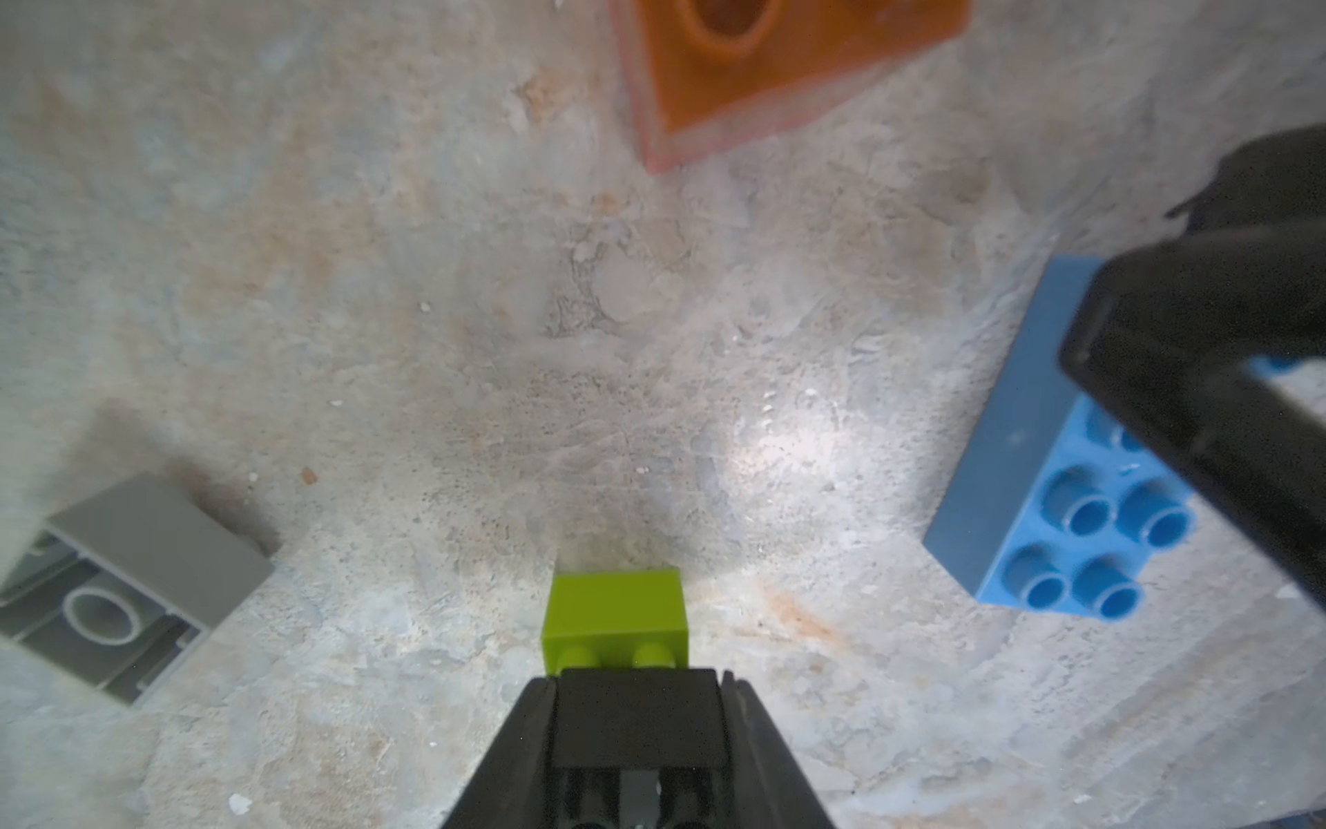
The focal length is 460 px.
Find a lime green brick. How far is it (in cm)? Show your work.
Location: (614, 621)
Endpoints: (543, 625), (686, 617)
Size in pixels = sqrt((686 - 543)^2 + (625 - 617)^2) = 143 px
Real size: about 2.9 cm
Depth = focal length * real size / size in pixels = 460 * 2.9 / 143 = 9.3 cm
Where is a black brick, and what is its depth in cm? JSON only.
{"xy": [635, 718], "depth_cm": 7.8}
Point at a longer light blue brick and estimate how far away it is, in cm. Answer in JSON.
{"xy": [1039, 488], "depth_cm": 8.3}
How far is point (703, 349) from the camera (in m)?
0.090
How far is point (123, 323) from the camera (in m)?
0.085
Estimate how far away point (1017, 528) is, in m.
0.086
